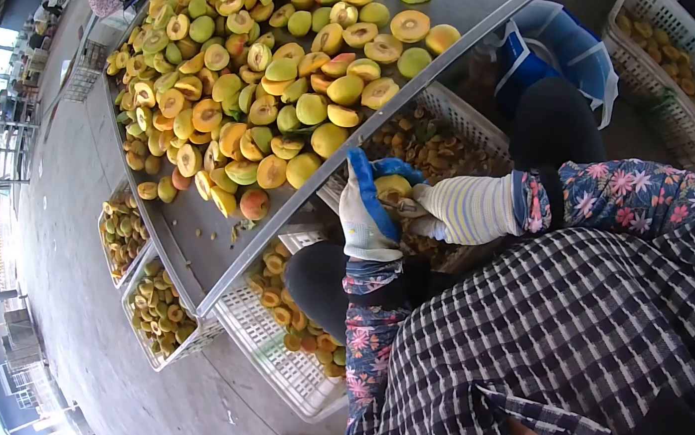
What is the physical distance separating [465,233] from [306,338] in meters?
0.787

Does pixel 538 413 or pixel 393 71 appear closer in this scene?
pixel 538 413

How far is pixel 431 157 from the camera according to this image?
31.67 inches

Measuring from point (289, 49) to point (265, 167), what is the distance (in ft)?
0.804

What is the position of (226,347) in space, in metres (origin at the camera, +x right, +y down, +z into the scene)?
(-0.551, 0.573, 1.216)

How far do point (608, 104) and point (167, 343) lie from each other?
5.171ft

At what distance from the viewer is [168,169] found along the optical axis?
749mm

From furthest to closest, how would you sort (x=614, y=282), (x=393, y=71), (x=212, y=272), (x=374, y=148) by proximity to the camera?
(x=374, y=148) > (x=212, y=272) > (x=393, y=71) > (x=614, y=282)

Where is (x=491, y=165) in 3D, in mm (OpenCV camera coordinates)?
(376, -140, 739)

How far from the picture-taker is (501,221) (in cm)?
28.4

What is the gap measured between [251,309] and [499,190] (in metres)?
0.881

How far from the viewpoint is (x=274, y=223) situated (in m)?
0.523

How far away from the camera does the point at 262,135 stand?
0.543m

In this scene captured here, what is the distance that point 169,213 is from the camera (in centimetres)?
71.4

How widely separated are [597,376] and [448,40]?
1.645 ft

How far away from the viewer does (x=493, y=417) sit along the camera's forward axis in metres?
0.162

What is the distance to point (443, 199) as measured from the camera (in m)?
0.321

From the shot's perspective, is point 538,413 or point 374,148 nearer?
point 538,413

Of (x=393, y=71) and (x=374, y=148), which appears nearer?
(x=393, y=71)

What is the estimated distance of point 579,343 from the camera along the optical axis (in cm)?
15.1

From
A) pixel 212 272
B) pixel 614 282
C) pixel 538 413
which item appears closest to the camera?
pixel 538 413

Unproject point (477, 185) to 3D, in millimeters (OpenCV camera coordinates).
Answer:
(139, -35, 308)

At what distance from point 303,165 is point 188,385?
4.894 ft
